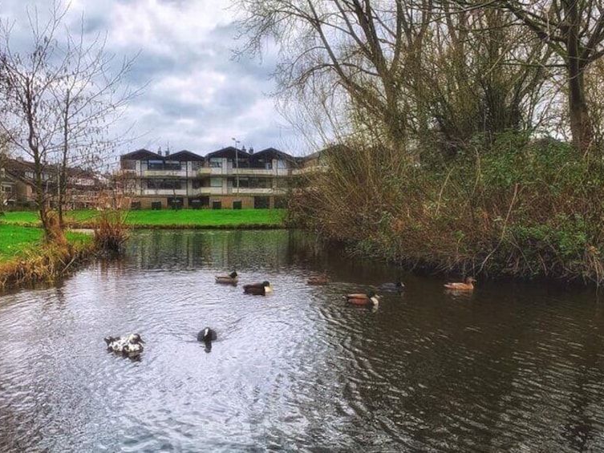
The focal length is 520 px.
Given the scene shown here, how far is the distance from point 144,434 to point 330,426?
6.59 ft

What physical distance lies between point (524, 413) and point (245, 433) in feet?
10.5

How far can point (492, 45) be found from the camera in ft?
57.6

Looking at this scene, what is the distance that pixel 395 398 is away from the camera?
6414 mm

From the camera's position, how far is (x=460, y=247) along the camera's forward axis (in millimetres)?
14774

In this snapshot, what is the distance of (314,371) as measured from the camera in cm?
746

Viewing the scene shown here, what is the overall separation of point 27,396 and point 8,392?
0.31 metres

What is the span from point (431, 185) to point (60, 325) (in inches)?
470

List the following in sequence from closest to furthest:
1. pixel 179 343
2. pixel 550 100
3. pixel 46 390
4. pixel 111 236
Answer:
pixel 46 390 < pixel 179 343 < pixel 550 100 < pixel 111 236

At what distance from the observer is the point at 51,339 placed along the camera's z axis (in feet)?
29.5

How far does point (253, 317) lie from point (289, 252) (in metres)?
13.3

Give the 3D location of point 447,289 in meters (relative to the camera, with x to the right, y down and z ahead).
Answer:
(3.75, 1.64, 13.43)

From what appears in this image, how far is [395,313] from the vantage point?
433 inches

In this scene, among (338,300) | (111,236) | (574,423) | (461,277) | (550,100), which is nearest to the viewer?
(574,423)

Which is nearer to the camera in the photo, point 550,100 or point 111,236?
point 550,100

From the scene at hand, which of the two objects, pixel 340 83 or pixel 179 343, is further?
pixel 340 83

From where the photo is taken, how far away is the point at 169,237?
109 feet

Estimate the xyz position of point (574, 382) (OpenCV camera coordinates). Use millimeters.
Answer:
(3621, 2067, 6908)

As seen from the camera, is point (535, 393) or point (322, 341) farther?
point (322, 341)

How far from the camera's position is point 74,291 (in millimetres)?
13513

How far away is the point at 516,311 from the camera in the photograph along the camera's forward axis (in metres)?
11.0

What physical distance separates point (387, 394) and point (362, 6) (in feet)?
76.2

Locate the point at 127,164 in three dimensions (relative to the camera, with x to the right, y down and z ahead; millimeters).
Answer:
(-8591, -3047, 25519)
